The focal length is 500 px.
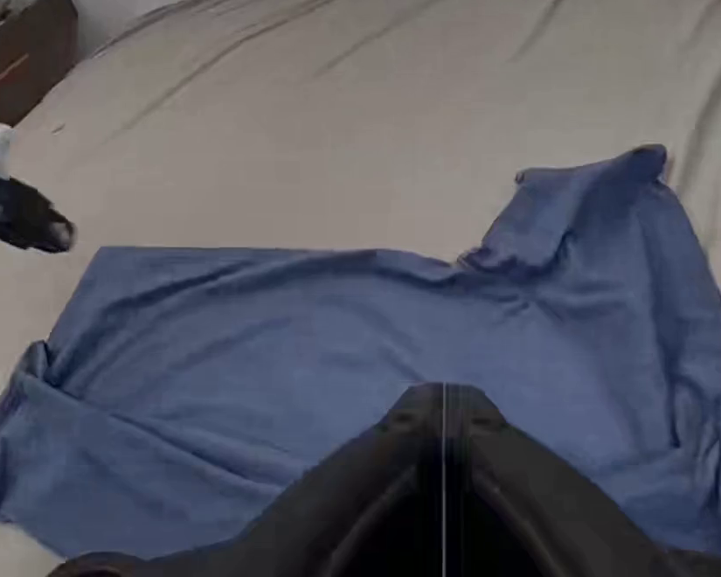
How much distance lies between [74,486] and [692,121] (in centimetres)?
67.7

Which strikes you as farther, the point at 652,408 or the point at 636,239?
the point at 636,239

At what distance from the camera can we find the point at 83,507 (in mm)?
356

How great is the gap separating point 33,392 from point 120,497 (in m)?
0.177

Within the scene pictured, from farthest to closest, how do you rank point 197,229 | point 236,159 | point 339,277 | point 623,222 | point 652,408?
1. point 236,159
2. point 197,229
3. point 339,277
4. point 623,222
5. point 652,408

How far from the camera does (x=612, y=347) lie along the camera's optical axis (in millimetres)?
311

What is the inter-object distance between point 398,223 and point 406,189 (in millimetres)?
47

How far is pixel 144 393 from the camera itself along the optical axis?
41.7 cm

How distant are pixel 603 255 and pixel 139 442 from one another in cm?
39.6

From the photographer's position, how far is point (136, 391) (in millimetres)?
420

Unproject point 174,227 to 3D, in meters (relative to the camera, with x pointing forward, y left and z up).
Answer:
(0.567, 0.222, 0.064)

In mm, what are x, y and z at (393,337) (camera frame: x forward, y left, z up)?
(380, -25, -37)

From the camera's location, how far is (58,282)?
22.55 inches

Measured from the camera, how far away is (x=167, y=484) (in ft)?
1.149

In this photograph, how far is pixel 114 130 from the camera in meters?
0.829

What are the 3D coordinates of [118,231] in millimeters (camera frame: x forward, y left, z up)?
(602, 315, 61)

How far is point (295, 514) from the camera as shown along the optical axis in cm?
7.5

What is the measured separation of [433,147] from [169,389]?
358mm

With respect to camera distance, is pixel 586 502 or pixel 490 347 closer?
pixel 586 502

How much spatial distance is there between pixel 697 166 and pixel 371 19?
65.4 centimetres

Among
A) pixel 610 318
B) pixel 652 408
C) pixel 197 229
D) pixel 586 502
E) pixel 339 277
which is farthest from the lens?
pixel 197 229

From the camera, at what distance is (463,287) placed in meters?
0.388

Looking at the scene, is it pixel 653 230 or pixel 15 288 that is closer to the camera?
pixel 653 230
